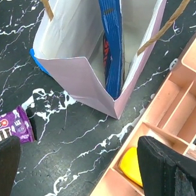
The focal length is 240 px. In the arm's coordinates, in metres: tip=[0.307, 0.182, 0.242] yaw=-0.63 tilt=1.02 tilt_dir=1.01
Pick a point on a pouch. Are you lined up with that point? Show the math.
Pouch: at (110, 21)
Spot straight below the gripper: (98, 143)
Error right in the picture ≈ 0.021 m
Error up in the picture ≈ 0.106 m
Picture right, in the arm's axes = (cos(yaw), sin(yaw)) = (cos(-0.63), sin(-0.63)) = (0.808, -0.589)
Picture up, in the arm's axes = (-sin(yaw), cos(yaw)) = (0.589, 0.808)
Move = error right × picture right + error up × picture up = 0.021 × (0.808, -0.589) + 0.106 × (0.589, 0.808) = (0.079, 0.073) m
Target = tip + move = (0.307, 0.182) + (0.079, 0.073) = (0.386, 0.255) m
Distance to move = √(0.079² + 0.073²) = 0.108 m
Lined up (within 0.02 m)? 0.108 ≥ 0.02, so no
